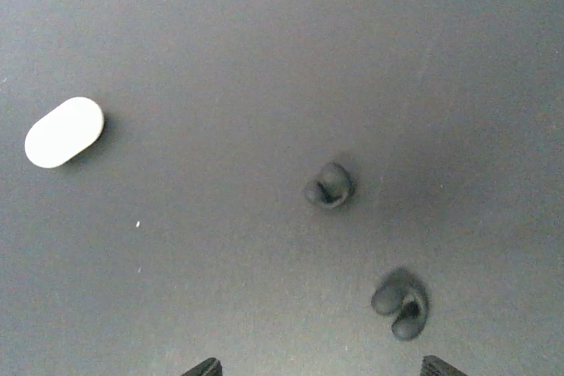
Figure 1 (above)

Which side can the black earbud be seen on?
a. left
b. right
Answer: b
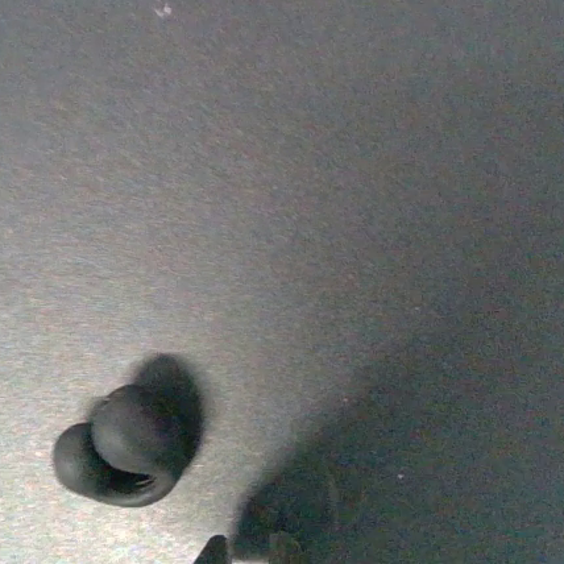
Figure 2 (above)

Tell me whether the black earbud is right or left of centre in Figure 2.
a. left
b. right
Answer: a
